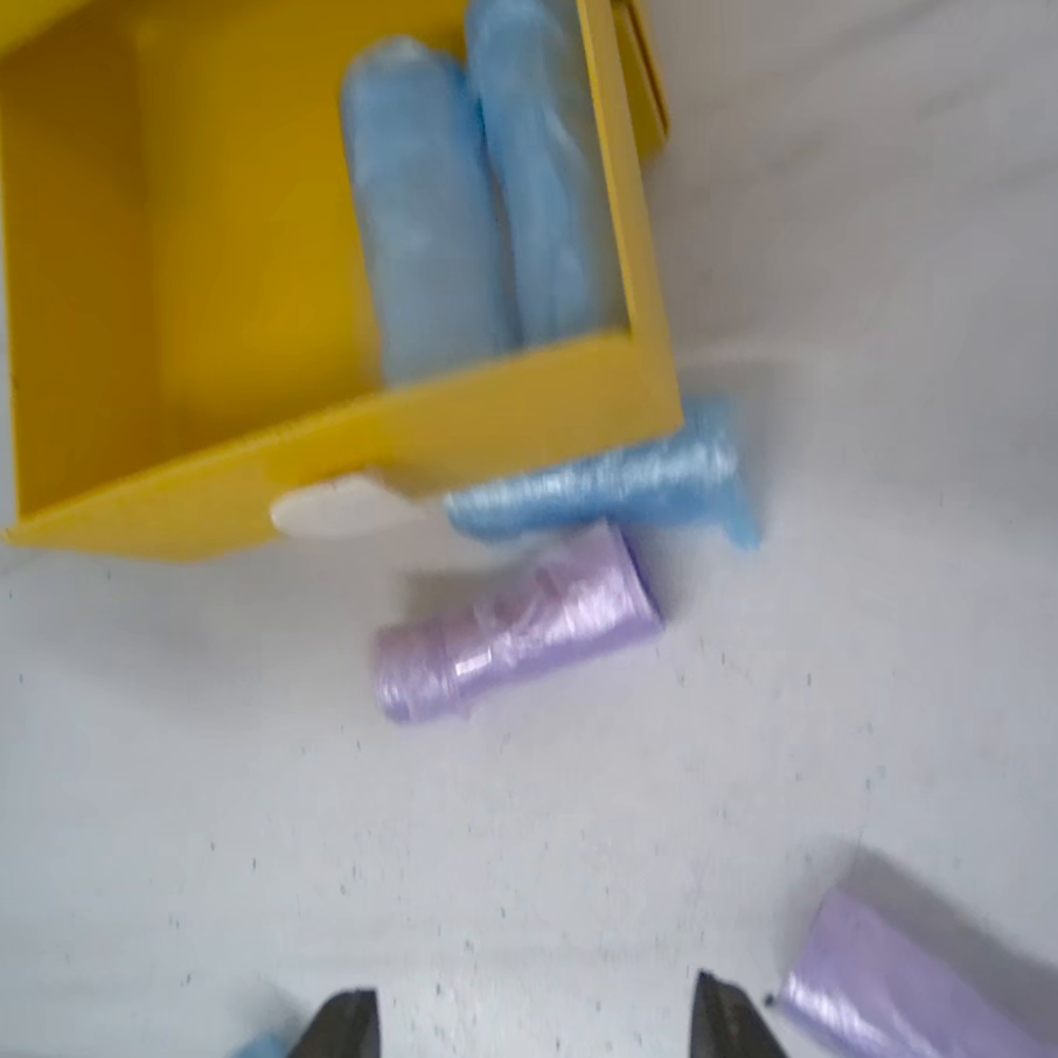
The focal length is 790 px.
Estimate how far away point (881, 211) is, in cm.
27.5
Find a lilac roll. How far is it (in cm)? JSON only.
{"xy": [572, 611], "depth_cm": 26.3}
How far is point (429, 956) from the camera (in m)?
0.30
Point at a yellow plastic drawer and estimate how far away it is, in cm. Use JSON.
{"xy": [190, 310], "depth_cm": 27.9}
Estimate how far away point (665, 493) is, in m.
0.26
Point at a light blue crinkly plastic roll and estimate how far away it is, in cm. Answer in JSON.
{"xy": [432, 237], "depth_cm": 21.5}
